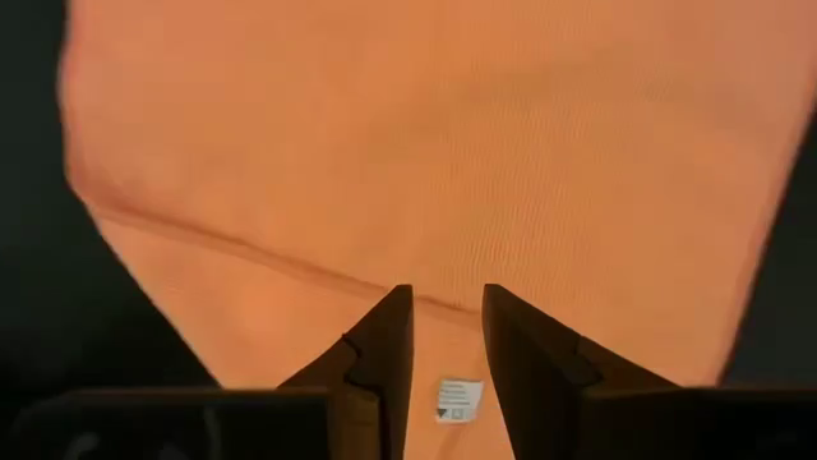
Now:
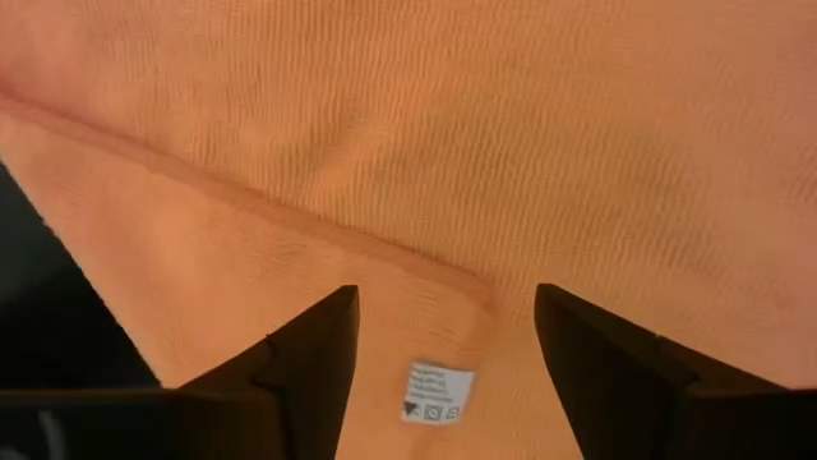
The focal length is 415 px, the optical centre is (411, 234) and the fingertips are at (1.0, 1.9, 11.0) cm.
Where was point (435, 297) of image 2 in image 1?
[454, 333]
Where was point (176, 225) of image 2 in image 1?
[259, 297]
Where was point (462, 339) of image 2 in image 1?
[473, 360]
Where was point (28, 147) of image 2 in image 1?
[145, 251]
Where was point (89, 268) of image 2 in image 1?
[186, 332]
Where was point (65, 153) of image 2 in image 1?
[171, 252]
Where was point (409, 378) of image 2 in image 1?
[439, 391]
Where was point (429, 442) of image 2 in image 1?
[456, 436]
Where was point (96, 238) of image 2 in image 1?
[194, 311]
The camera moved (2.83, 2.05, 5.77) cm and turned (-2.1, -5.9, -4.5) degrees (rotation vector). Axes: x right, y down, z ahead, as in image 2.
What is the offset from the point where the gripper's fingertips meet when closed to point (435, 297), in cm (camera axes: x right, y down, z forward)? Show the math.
Same point in image 1: (454, 333)
Lens distortion: small
Without the rotation = (454, 333) rotated by (2.1, 5.9, 4.5) degrees = (490, 323)
Parallax in x = 490 - 435 = 55 px
Pixels from centre = 490 - 411 = 79 px
Depth = (focal length * move right - pixels from centre * move ahead) / parallax = (415 * 2.83 - 79 * 5.77) / 55 = (1174.45 - 455.83) / 55 = 718.62 / 55 = 13.1 cm
Right of the camera = (x - centre x) * depth / focal length = (435 - 411) * 13.1 / 415 = 0.8 cm
Down from the camera = (y - centre y) * depth / focal length = (297 - 234) * 13.1 / 415 = 2.0 cm
From the fingertips = (right, down, depth) - fingertips = (0.8, 2.0, 13.1) - (1.0, 1.9, 11.0) = (-0.2, 0.1, 2.1) cm
Between the fingers? no
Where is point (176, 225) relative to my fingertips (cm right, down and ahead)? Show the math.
Same point in image 1: (259, 297)
Lens distortion: small
Without the rotation = (259, 297) rotated by (2.1, 5.9, 4.5) degrees = (303, 270)
Parallax in x = 303 - 176 = 127 px
Pixels from centre = 303 - 411 = -108 px
Depth = (focal length * move right - pixels from centre * move ahead) / parallax = (415 * 2.83 - (-108) * 5.77) / 127 = (1174.45 - (-623.16)) / 127 = 1797.61 / 127 = 14.2 cm
Right of the camera = (x - centre x) * depth / focal length = (176 - 411) * 14.2 / 415 = -8.0 cm
Down from the camera = (y - centre y) * depth / focal length = (225 - 234) * 14.2 / 415 = -0.3 cm
From the fingertips = (right, down, depth) - fingertips = (-8.0, -0.3, 14.2) - (1.0, 1.9, 11.0) = (-9.0, -2.2, 3.2) cm
Between the fingers? no
